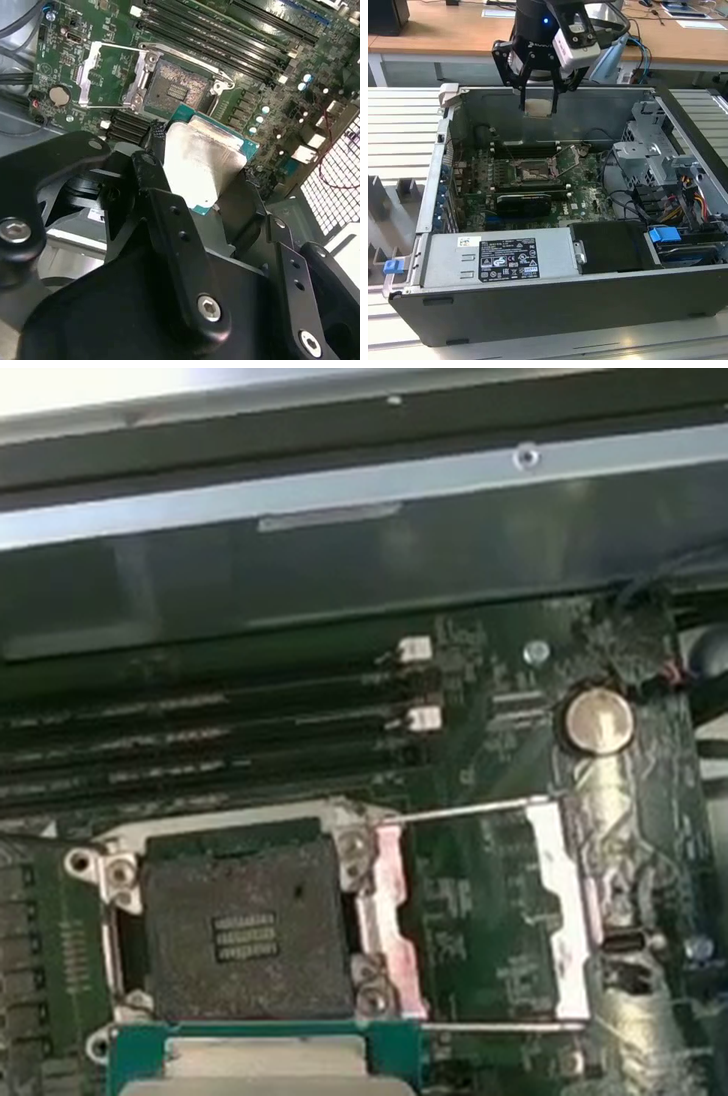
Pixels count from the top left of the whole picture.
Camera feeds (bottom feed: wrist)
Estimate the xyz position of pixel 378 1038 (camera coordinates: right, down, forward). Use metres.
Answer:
(0.002, 0.046, 0.168)

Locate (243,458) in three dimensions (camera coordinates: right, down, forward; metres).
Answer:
(-0.021, -0.048, 0.193)

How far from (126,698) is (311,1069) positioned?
7.51 inches

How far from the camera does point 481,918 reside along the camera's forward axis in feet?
1.116

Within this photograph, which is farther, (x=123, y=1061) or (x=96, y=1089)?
(x=96, y=1089)

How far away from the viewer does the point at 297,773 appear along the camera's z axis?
0.336 m

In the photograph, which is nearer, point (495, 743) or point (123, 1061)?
point (123, 1061)

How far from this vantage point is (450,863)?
341 mm

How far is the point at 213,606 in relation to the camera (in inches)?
11.92

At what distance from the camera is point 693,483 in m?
0.253

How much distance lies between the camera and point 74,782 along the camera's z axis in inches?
12.92

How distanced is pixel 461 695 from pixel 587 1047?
11.2 centimetres

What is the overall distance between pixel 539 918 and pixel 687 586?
11.5 cm

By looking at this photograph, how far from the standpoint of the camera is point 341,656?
341 mm

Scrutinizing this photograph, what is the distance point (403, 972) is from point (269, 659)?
0.101 metres

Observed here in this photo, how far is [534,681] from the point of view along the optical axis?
350 millimetres

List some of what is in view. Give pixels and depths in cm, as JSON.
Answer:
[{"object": "cpu cover", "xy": [576, 907], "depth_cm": 34.4}]

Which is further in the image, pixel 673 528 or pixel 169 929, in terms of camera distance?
pixel 169 929
